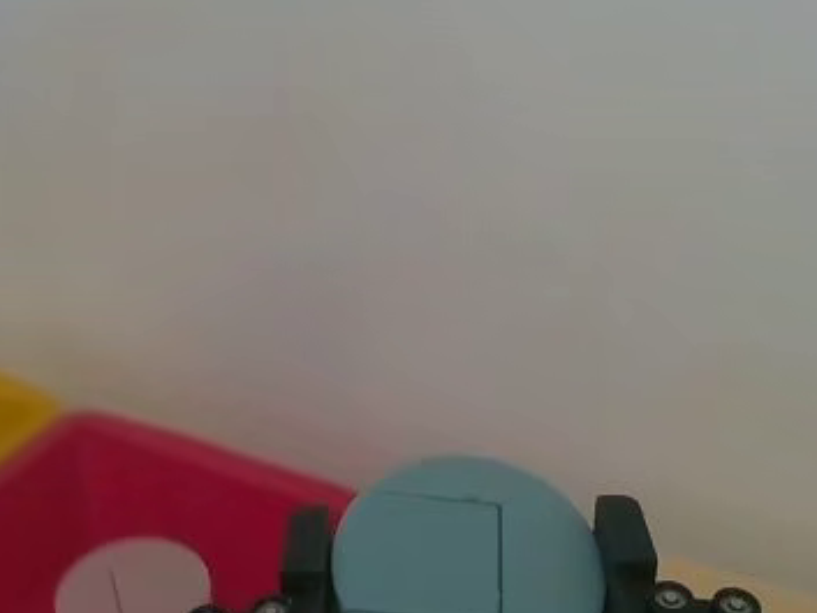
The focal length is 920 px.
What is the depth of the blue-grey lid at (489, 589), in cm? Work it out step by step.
Actual span ≈ 4.5 cm
Edges: (336, 589), (602, 589)
Apparent span = 602 − 336 = 266 px
Distance from the camera = focal length × actual span ÷ apparent span = 920 × 4.5 ÷ 266 = 15.6 cm
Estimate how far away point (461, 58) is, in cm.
35.6
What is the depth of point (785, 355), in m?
0.365
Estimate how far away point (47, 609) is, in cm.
39.3
